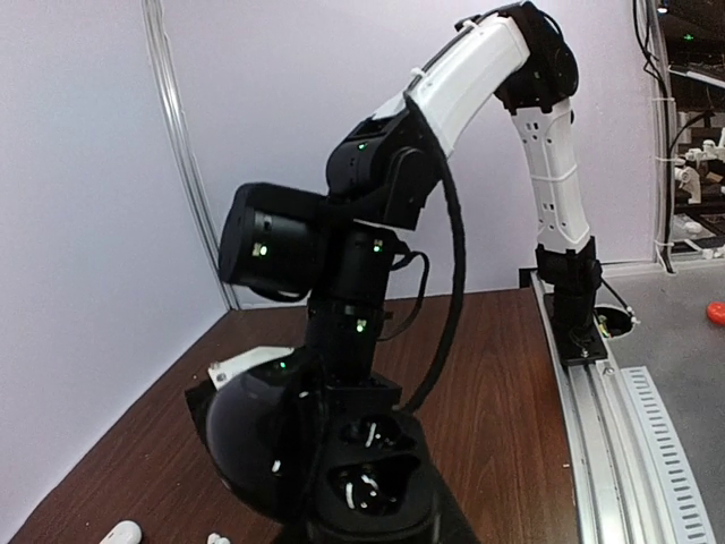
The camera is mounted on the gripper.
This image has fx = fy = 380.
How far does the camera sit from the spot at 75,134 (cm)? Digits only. 53.1
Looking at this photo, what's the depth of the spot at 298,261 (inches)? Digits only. 9.3
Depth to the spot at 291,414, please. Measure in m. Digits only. 0.071
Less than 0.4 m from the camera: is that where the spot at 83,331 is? No.
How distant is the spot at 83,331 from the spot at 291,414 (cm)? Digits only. 68.7
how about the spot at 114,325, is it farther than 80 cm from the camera No.
